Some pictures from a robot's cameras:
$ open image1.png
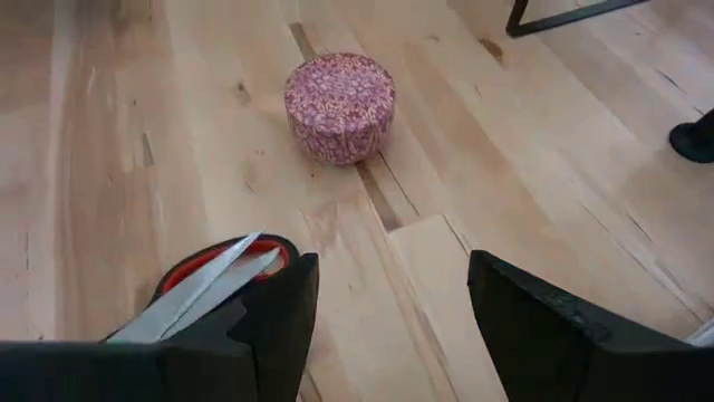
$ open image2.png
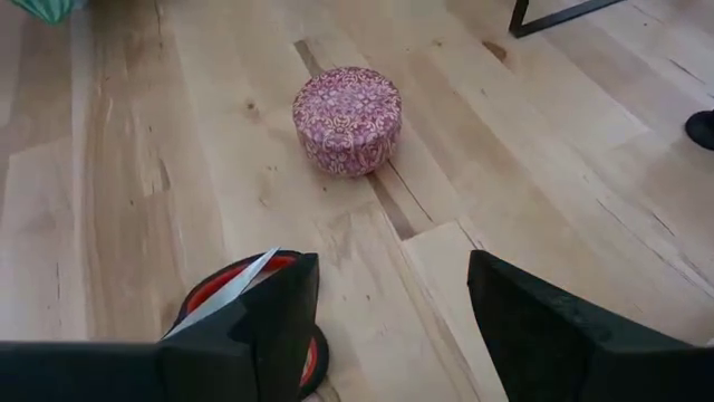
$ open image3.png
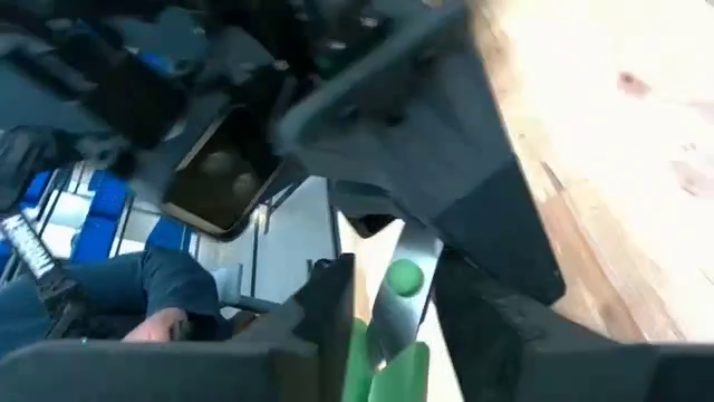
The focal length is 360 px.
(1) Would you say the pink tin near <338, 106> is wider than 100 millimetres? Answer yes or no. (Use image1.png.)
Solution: no
